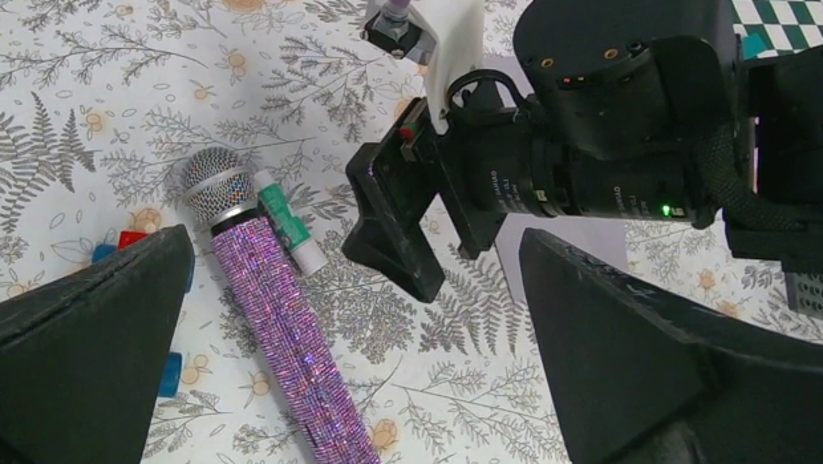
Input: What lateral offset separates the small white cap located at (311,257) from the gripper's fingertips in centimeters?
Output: left 3.1
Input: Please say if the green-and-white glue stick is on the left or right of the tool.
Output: left
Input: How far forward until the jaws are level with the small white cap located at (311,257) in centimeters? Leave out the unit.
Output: 13.0
